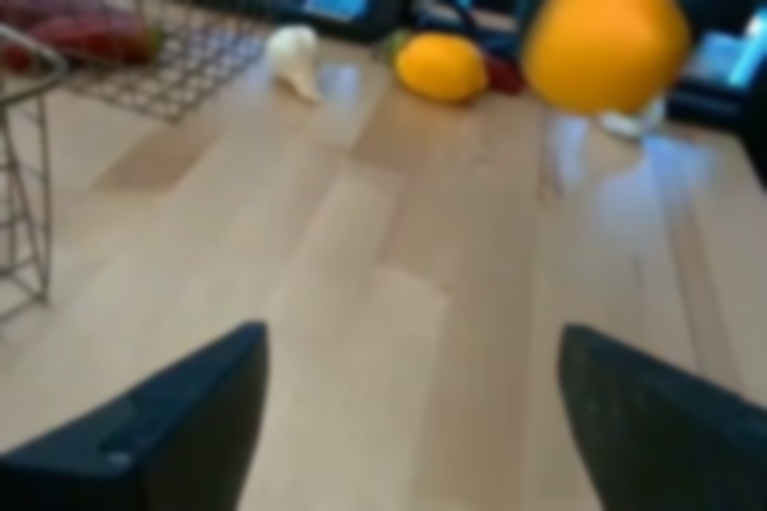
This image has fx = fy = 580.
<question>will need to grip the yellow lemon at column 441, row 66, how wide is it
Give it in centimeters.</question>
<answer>7.9</answer>
